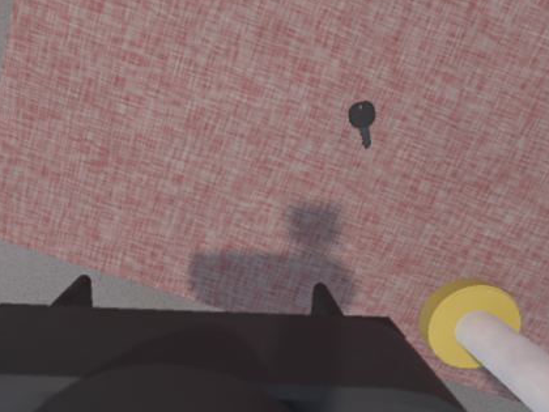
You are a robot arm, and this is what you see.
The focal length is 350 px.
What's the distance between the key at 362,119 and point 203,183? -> 15.7 centimeters
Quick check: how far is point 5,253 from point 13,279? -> 8.9 centimeters
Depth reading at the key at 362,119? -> 33.6 centimeters
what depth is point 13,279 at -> 102.4 centimeters
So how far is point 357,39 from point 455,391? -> 136.0 centimeters
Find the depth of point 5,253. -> 100.4 centimeters
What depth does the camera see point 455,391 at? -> 130.4 centimeters
